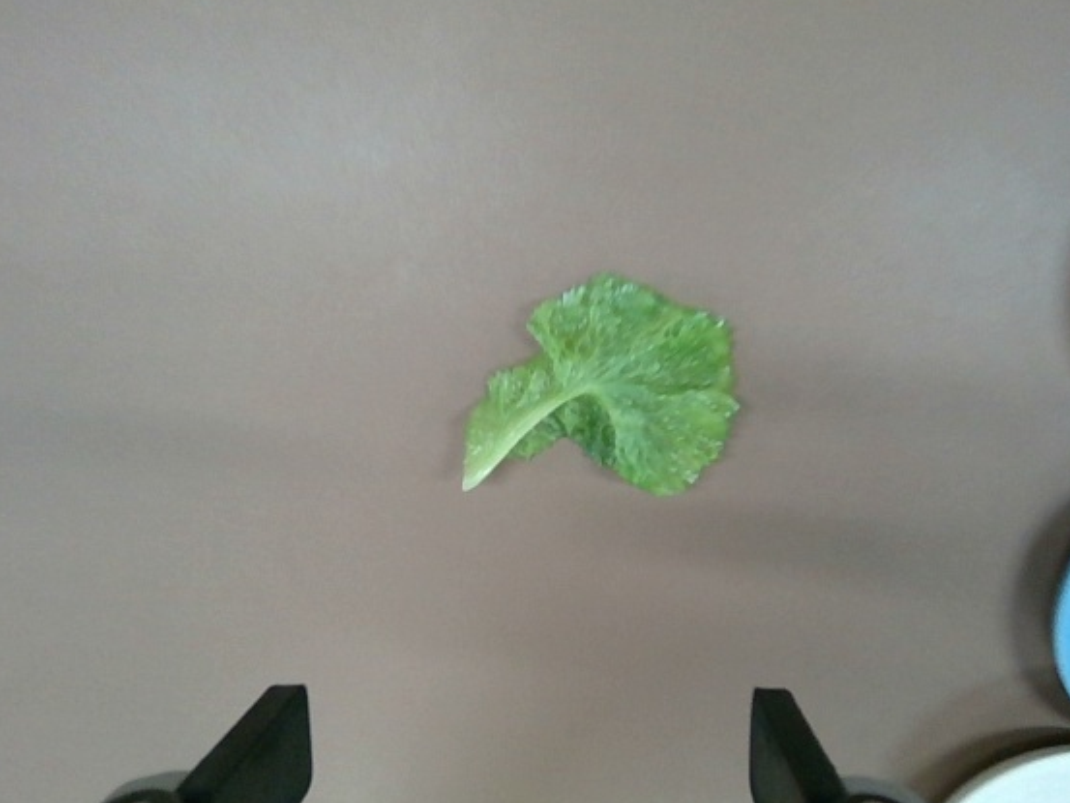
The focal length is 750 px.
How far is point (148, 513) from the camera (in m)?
0.47
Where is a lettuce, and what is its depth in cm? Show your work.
Position in the image: (629, 380)
Edges: (487, 380), (731, 387)
Size in the image = √((731 - 487)² + (387 - 380)²) = 244 px
Actual size ≈ 14.3 cm
Distance = focal length · actual size / size in the image = 750 · 14.3 / 244 = 44.0 cm
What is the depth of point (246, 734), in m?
0.13
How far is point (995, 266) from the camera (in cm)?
42.3
